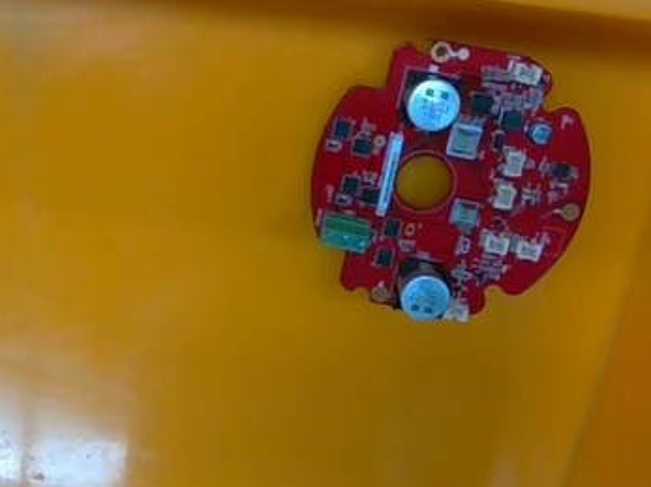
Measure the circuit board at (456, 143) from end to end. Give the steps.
Physical size ≈ 8.8 cm
Endpoints: (426, 319), (474, 47)
Size in the image = √((474 - 426)² + (319 - 47)²) = 276 px
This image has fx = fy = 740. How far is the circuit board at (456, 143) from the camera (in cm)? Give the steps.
Distance = focal length · physical size / size in the image = 740 · 8.8 / 276 = 23.6 cm
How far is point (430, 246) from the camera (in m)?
0.25
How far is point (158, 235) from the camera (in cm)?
25.7
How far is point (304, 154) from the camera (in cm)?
24.9
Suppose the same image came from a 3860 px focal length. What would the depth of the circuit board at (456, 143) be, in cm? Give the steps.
Distance = focal length · physical size / size in the image = 3860 · 8.8 / 276 = 123.1 cm
